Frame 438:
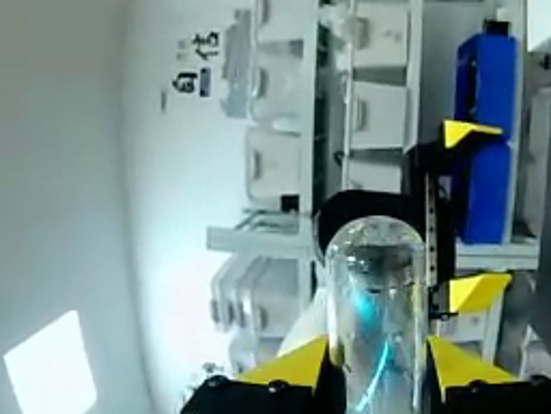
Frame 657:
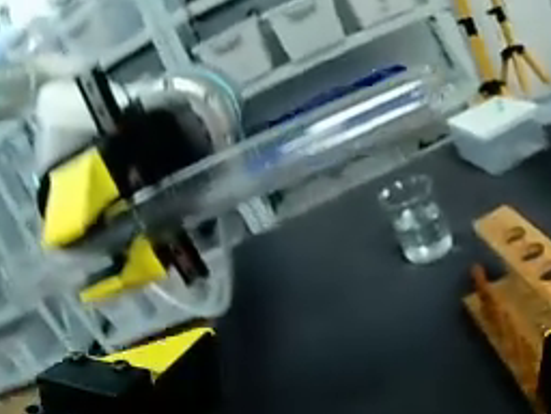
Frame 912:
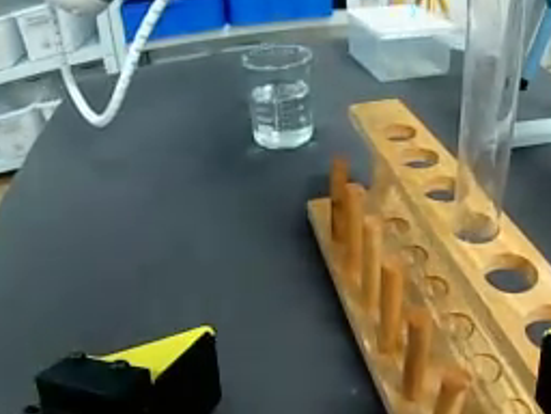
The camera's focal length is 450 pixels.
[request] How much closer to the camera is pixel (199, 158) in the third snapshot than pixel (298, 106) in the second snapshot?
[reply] 1.98 m
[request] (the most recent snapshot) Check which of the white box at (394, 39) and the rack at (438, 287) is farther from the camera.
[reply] the white box
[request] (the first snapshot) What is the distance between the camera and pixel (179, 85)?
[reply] 2.51 m
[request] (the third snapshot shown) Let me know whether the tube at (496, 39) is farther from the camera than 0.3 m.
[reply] no
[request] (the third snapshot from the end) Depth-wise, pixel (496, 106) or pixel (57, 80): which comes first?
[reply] pixel (496, 106)
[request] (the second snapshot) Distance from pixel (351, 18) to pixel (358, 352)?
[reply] 1.64 m
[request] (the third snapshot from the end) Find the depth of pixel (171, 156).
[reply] 2.61 m
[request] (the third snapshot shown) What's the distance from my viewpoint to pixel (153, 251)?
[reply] 0.33 m
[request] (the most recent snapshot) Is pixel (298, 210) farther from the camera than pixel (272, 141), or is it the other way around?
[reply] pixel (272, 141)
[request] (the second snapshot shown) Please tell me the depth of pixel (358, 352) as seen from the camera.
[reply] 0.42 m
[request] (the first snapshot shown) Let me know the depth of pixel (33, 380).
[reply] 1.91 m
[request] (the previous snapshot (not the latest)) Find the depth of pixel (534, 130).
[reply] 0.56 m
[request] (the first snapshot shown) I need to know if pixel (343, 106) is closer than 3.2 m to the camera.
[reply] yes
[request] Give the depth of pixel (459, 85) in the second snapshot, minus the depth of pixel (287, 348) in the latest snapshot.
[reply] 1.65 m
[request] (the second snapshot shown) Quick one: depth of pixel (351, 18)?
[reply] 1.76 m
